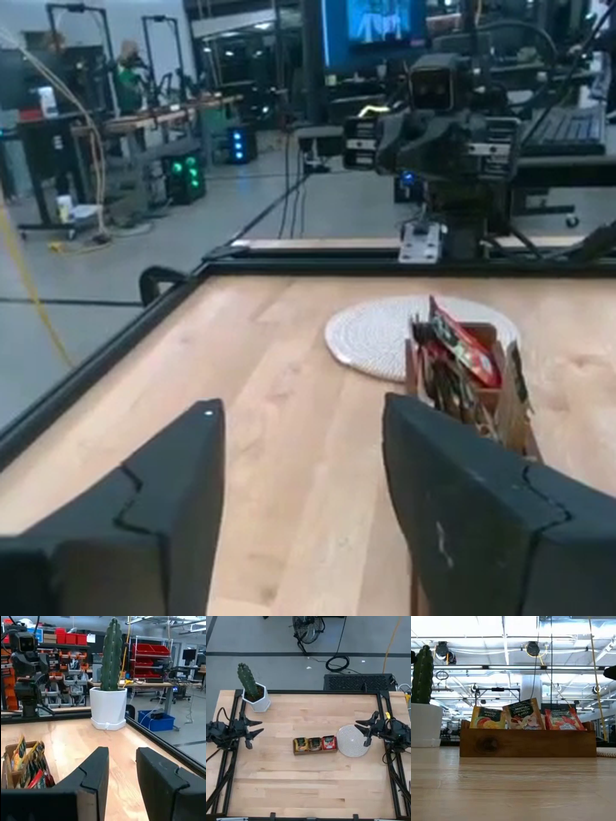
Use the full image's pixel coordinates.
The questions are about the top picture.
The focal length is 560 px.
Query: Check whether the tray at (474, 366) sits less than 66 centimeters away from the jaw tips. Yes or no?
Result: Yes.
